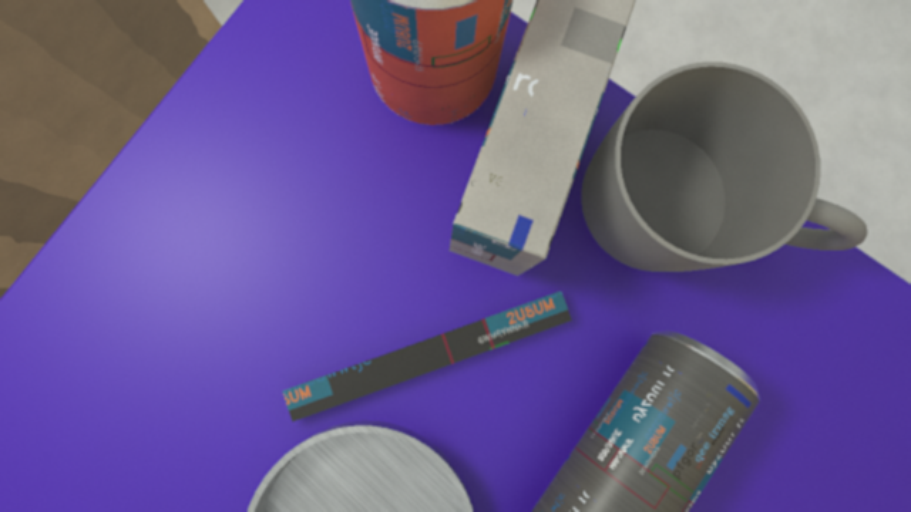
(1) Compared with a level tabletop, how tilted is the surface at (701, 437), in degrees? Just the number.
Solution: 10
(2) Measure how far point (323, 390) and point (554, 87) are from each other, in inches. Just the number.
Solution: 6.8
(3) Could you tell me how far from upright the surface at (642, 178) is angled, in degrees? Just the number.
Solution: 90
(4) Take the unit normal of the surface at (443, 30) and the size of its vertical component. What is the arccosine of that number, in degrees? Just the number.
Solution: 90
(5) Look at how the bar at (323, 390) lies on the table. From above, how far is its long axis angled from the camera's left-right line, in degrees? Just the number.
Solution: 20
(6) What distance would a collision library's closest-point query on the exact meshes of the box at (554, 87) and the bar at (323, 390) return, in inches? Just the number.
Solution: 0.6
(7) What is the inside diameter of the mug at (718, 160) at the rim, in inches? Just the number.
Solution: 3.1
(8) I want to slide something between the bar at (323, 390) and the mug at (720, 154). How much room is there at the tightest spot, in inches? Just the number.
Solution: 1.2
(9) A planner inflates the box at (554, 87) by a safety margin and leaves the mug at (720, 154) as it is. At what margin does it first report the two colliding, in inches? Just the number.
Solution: 0.5
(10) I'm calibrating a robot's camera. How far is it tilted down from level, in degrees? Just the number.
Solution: 83
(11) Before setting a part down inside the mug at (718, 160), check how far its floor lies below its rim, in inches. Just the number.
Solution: 2.7
